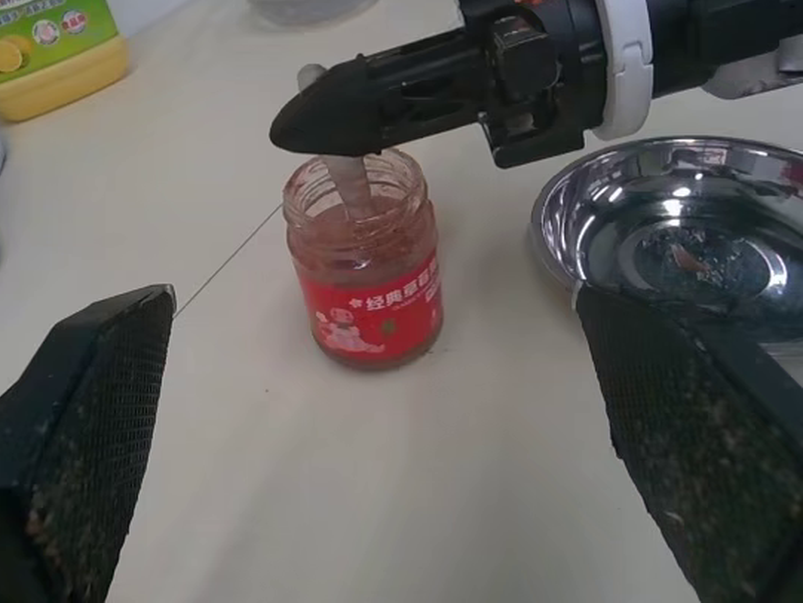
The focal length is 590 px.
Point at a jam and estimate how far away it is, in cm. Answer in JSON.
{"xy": [365, 269], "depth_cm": 20.6}
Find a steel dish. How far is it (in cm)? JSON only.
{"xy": [684, 208], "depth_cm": 26.4}
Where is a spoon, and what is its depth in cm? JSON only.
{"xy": [351, 187], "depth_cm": 21.0}
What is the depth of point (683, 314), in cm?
7.6
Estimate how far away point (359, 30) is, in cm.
56.2
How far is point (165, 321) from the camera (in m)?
0.10
